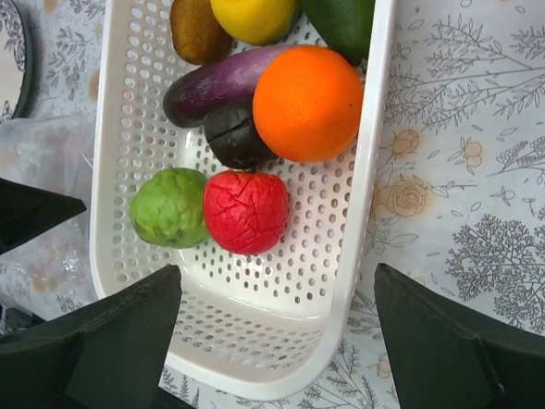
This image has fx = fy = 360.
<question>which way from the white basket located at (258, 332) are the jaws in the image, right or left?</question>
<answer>right</answer>
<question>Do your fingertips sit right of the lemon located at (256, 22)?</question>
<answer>yes</answer>
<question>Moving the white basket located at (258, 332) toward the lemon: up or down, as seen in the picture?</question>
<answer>up</answer>
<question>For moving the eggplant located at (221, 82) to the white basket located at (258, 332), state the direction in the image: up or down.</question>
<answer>down</answer>
